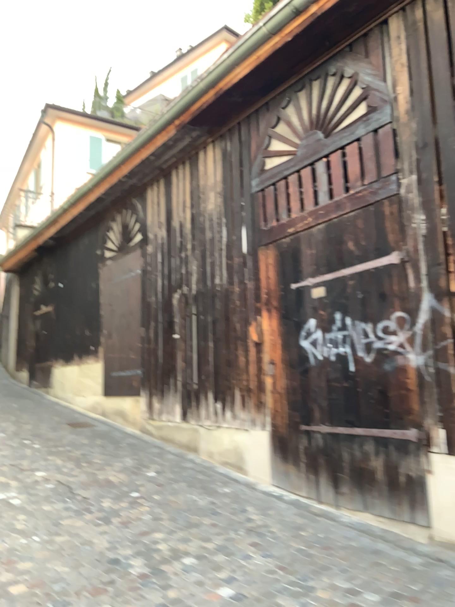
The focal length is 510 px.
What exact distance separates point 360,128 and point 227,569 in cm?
367

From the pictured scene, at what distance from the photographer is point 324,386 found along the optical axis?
4.70 meters

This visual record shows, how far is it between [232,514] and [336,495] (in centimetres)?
94

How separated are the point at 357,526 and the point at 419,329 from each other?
5.53 feet

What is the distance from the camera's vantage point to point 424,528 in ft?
12.5

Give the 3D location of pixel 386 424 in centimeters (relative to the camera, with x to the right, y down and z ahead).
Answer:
(128, 99, 413)

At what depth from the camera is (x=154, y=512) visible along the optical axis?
441cm

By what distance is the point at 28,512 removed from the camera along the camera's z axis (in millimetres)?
4340

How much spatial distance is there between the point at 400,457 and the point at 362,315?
1.18 metres

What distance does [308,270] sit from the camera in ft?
16.2

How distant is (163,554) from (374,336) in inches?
91.9

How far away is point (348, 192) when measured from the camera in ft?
15.1

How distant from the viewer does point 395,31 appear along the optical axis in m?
4.22

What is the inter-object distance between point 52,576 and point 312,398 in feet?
8.58

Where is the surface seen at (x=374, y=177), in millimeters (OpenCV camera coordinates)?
(1241, -1053, 4344)

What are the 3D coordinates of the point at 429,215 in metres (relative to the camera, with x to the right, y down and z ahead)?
(1.52, -0.65, 3.88)

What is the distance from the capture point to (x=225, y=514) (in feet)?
14.4

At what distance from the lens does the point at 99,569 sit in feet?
10.9
